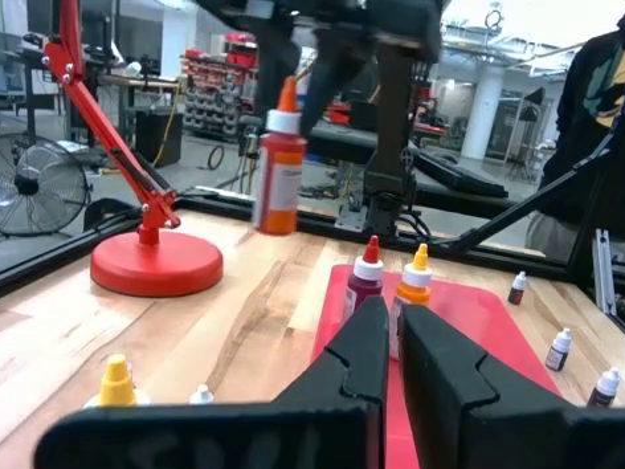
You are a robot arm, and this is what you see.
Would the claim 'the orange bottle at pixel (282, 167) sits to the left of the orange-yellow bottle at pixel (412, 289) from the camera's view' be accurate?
Yes
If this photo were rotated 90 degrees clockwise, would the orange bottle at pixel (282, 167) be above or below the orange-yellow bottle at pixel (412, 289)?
Above
